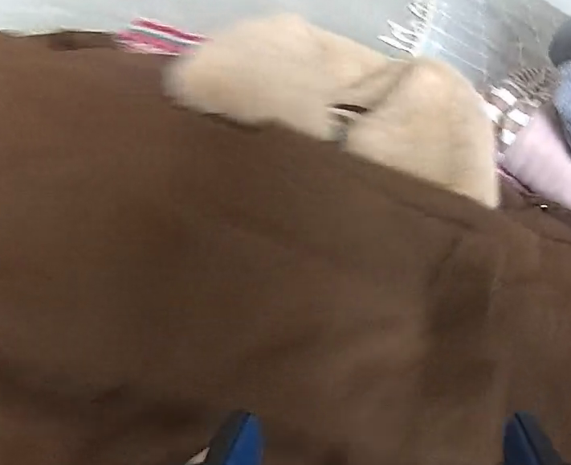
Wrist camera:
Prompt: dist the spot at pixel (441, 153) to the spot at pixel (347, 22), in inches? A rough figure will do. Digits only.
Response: 12

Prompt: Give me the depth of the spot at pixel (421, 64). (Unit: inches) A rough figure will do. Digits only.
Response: 15

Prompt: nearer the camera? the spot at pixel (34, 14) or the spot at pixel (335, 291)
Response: spot at pixel (335, 291)

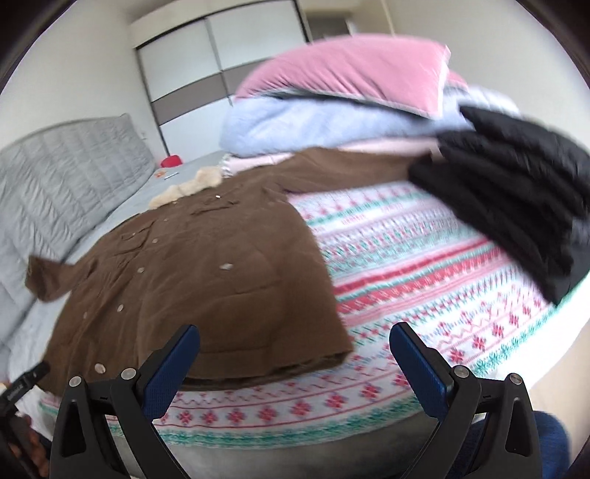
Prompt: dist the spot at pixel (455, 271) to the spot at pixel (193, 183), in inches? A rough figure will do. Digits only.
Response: 30

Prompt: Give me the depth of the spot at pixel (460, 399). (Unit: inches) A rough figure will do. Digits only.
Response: 2

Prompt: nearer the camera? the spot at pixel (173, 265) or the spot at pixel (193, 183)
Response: spot at pixel (173, 265)

